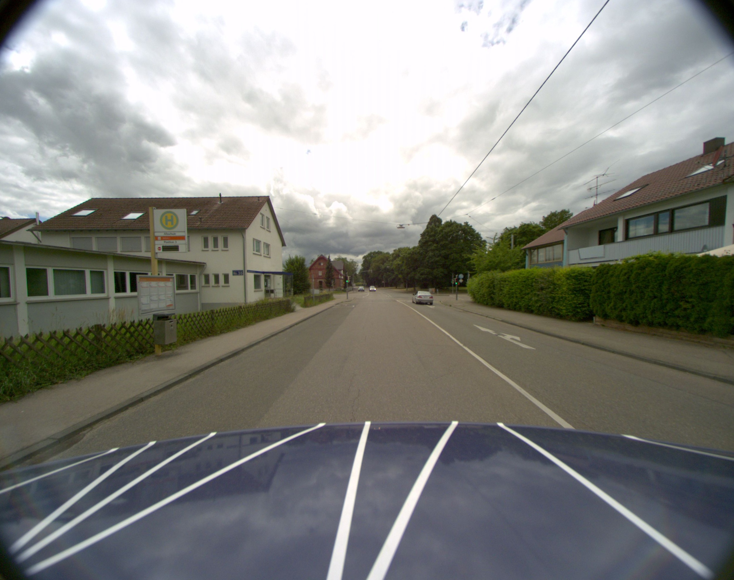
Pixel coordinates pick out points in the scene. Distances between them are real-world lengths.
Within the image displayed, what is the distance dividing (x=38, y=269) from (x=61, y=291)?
56.3 inches

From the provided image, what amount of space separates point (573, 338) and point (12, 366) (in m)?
13.5

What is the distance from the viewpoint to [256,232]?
77.4ft

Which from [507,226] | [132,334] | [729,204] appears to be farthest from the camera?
[507,226]

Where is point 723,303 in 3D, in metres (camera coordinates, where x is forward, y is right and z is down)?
(6.74, 9.28, 0.27)

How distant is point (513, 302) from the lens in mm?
17326

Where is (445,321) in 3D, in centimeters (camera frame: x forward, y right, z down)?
(1332, 397, 149)

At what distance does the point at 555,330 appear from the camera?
10.5 meters

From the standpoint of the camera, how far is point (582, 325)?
1147 centimetres

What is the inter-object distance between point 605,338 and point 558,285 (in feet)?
15.1

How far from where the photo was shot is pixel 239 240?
21561mm

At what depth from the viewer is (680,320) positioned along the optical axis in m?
7.57

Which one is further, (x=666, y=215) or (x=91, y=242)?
(x=91, y=242)

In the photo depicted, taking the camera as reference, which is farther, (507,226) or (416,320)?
(507,226)

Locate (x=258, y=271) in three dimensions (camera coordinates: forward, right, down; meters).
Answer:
(23.85, -10.16, -1.98)

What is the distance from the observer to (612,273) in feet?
32.6

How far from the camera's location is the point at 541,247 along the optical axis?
2550 cm

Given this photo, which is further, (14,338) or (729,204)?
(729,204)

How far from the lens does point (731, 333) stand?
662cm

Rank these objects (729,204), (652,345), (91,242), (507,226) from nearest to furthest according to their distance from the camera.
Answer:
(652,345)
(729,204)
(91,242)
(507,226)

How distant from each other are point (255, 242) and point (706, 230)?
2852 cm

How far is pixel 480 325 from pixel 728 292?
23.2 feet

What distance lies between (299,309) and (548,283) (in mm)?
15930
